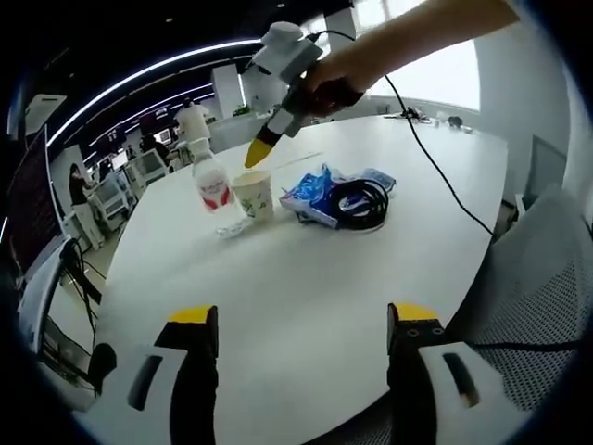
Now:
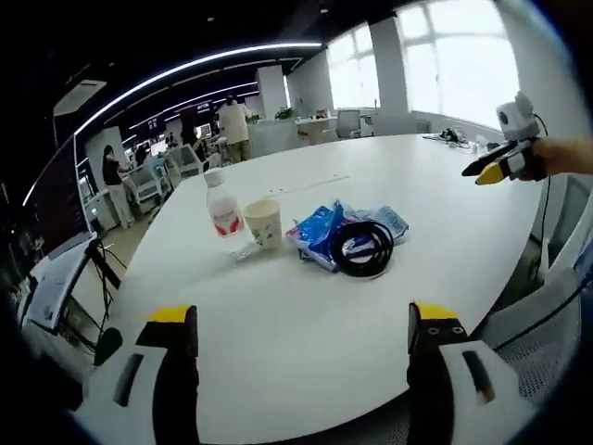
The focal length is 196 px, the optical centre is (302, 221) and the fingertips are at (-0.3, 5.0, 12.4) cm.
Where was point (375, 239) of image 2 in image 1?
[368, 195]
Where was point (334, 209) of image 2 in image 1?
[323, 173]
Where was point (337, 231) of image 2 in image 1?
[330, 192]
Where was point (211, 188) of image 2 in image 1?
[198, 162]
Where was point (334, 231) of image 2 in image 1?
[327, 191]
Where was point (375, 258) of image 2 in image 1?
[373, 211]
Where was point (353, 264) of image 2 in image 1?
[354, 218]
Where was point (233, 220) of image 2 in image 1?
[223, 190]
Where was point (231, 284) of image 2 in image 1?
[228, 261]
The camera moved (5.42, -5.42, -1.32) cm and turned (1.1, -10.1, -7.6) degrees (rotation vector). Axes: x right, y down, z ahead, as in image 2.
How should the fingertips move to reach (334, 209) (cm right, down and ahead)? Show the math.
In image 1: (323, 173)
Lens distortion: small
Without the rotation = (323, 173) rotated by (-1.1, 10.1, 7.6) degrees = (365, 181)
Disparity in x = 365 - 334 = 31 px
Pixels from centre = 365 - 302 = 63 px
Depth = (focal length · move right - pixels from centre · move ahead) / disparity = (196 · 5.42 - 63 · (-1.32)) / 31 = (1062.32 - (-83.16)) / 31 = 1145.48 / 31 = 37.0 cm
Right of the camera = (x - centre x) · depth / focal length = (334 - 302) · 37.0 / 196 = 6.0 cm
Down from the camera = (y - centre y) · depth / focal length = (209 - 221) · 37.0 / 196 = -2.3 cm
Offset = (right, down, depth) - fingertips = (6.0, -2.3, 37.0) - (-0.3, 5.0, 12.4) = (6.3, -7.3, 24.6) cm
If I closed now, would that point be between the fingertips? no
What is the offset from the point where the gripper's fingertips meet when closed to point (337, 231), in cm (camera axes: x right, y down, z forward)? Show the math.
In image 1: (330, 192)
Lens distortion: small
Without the rotation = (330, 192) rotated by (-1.1, 10.1, 7.6) degrees = (370, 201)
Disparity in x = 370 - 337 = 33 px
Pixels from centre = 370 - 302 = 68 px
Depth = (focal length · move right - pixels from centre · move ahead) / disparity = (196 · 5.42 - 68 · (-1.32)) / 33 = (1062.32 - (-89.76)) / 33 = 1152.08 / 33 = 34.9 cm
Right of the camera = (x - centre x) · depth / focal length = (337 - 302) · 34.9 / 196 = 6.2 cm
Down from the camera = (y - centre y) · depth / focal length = (231 - 221) · 34.9 / 196 = 1.8 cm
Offset = (right, down, depth) - fingertips = (6.2, 1.8, 34.9) - (-0.3, 5.0, 12.4) = (6.5, -3.2, 22.5) cm
If I closed now, would that point be between the fingertips? no
